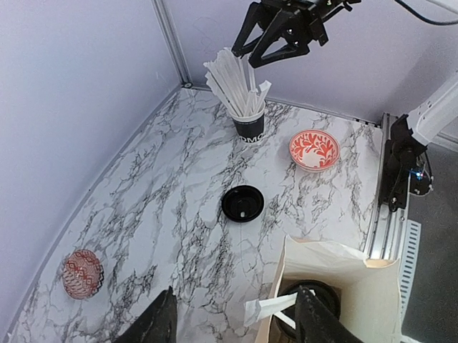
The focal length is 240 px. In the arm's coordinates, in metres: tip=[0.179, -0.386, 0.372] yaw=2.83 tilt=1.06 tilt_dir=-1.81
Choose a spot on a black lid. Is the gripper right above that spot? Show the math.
Black lid: at (242, 204)
Where the gripper would land: (264, 320)
Gap right in the picture ≈ -0.033 m
Gap up in the picture ≈ 0.244 m
Picture right, in the arm's axes = (cos(yaw), sin(yaw)) = (cos(2.83), sin(2.83)) = (-0.952, 0.307)
Picture up, in the arm's axes = (-sin(yaw), cos(yaw)) = (-0.307, -0.952)
Move = gap right × picture right + gap up × picture up = -0.033 × (-0.952, 0.307) + 0.244 × (-0.307, -0.952) = (-0.043, -0.242) m
New position = tip + move = (0.179, -0.386) + (-0.043, -0.242) = (0.136, -0.628) m
Distance to move = √((-0.043)² + (-0.242)²) = 0.246 m
Lined up (within 0.02 m)? 0.246 ≥ 0.02, so no
